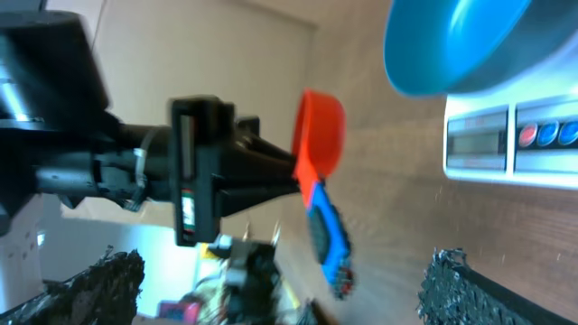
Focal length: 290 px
Prompt: How far should the fingers shift up or down, in the wrist frame, to be in line with the blue bowl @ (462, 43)?
Response: That's 57 millimeters up, gripper frame.

Prompt: What's the lateral misalignment of the orange scoop relative to the jaws?
Response: For the orange scoop: 19 millimeters to the right.

Prompt: After a 460 millimeters push forward along its pointing axis, is the end effector still shy of the blue bowl?
Response: No

Prompt: Is the white scale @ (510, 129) positioned less than 190 millimeters from the arm's fingertips?
Response: No

Prompt: Can you see if the blue bowl is left of the fingertips?
Response: No

Prompt: How far is the orange scoop from the tool's pointing line, up or down, in the wrist camera image?
Response: Nudge it 19 millimeters up.

